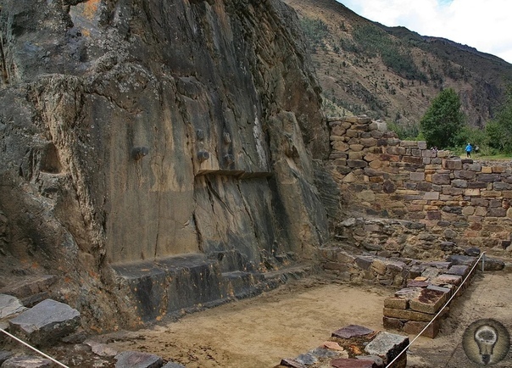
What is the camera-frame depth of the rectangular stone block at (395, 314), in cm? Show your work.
Opposite edges: (382, 312), (410, 315)
True span across the line of sight ~ 37.3 cm
Apparent span = sqrt((410 - 382)**2 + (315 - 312)**2) = 28 px
Focal length ~ 520 px
Depth = focal length * true span / apparent span = 520 * 37.3 / 28 = 692.7 cm
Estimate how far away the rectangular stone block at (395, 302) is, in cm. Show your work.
Opposite edges: (383, 301), (408, 304)
True span across the line of sight ~ 33.0 cm
Apparent span = sqrt((408 - 383)**2 + (304 - 301)**2) = 25 px
Depth = focal length * true span / apparent span = 520 * 33.0 / 25 = 686.4 cm
